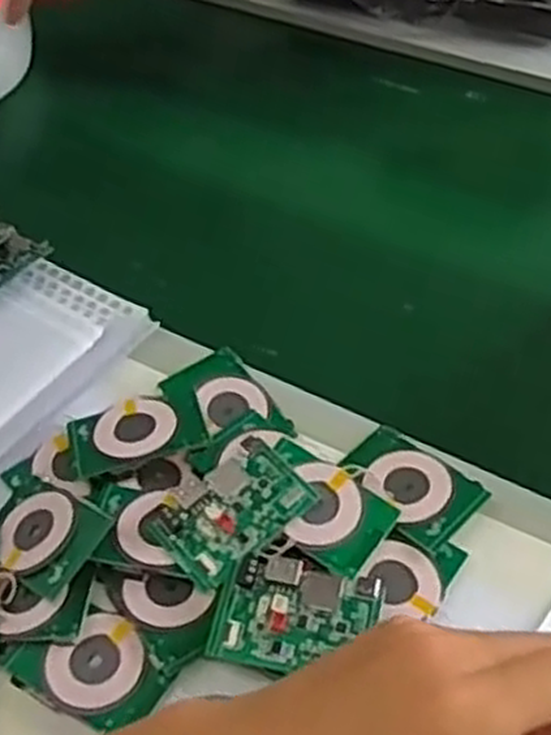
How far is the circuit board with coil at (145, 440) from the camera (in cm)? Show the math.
Endpoints: (77, 472), (197, 427)
Real size ≈ 5.9 cm
Size in the image = √((197 - 77)² + (472 - 427)²) = 128 px
Focal length ≈ 920 px
Distance = focal length × real size / size in the image = 920 × 5.9 / 128 = 42.4 cm
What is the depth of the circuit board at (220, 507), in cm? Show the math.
Endpoints: (177, 566), (290, 465)
Real size ≈ 6.3 cm
Size in the image = √((290 - 177)² + (566 - 465)²) = 152 px
Distance = focal length × real size / size in the image = 920 × 6.3 / 152 = 38.1 cm
